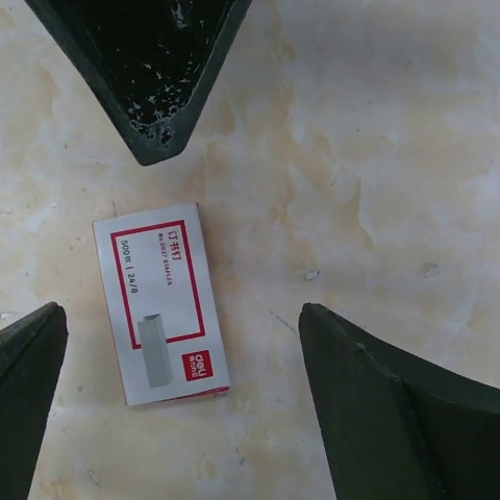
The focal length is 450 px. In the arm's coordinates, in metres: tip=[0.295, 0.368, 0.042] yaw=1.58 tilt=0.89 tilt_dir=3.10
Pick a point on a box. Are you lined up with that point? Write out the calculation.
Box: at (149, 242)
Going straight down, the gripper lands at: (183, 310)
Offset right in the image ~ -0.013 m
Offset up in the image ~ 0.024 m
Image right, in the arm's axes = (cos(yaw), sin(yaw)) = (cos(1.58), sin(1.58)) = (-0.009, 1.000)
Image up, in the arm's axes = (-sin(yaw), cos(yaw)) = (-1.000, -0.009)
Move = offset right * image right + offset up * image up = -0.013 * (-0.009, 1.000) + 0.024 * (-1.000, -0.009) = (-0.024, -0.013) m
New position = tip + move = (0.295, 0.368) + (-0.024, -0.013) = (0.271, 0.355) m
Length of the move = sqrt((-0.024)**2 + (-0.013)**2) = 0.027 m
Lined up (within 0.02 m)? 0.027 >= 0.02, so no
